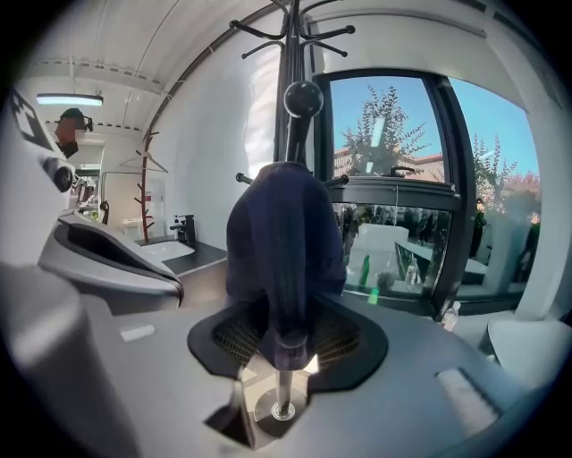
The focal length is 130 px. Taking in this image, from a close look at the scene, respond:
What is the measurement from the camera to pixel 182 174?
83.1 centimetres

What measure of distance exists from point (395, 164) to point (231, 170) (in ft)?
2.62

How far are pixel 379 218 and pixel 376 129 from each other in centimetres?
48.4

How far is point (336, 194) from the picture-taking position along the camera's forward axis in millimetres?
644

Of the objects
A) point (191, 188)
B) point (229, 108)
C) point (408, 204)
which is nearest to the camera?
point (408, 204)

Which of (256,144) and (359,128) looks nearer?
(256,144)

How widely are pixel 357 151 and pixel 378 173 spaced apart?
0.512 ft

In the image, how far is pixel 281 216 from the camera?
7.8 centimetres

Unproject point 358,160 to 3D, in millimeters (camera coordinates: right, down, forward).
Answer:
(359, -339, 605)

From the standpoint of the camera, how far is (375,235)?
722 mm

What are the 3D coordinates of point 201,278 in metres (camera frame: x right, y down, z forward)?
(-0.322, 0.192, 0.431)

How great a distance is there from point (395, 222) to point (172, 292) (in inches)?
34.00

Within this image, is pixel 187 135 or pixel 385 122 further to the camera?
pixel 187 135

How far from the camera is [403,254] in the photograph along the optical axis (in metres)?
0.68

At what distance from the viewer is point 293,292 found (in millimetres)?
77

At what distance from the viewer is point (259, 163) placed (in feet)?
1.64

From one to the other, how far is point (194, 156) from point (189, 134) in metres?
0.27

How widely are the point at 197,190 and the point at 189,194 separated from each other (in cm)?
11.2

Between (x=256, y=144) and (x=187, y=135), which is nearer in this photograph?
(x=256, y=144)

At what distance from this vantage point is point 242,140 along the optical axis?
1.739 ft

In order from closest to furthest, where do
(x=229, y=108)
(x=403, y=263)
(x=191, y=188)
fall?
(x=229, y=108)
(x=403, y=263)
(x=191, y=188)

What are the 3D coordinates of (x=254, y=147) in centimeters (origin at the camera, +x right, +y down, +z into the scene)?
(-14.3, -33.1, 50.5)

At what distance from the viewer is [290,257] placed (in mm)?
78
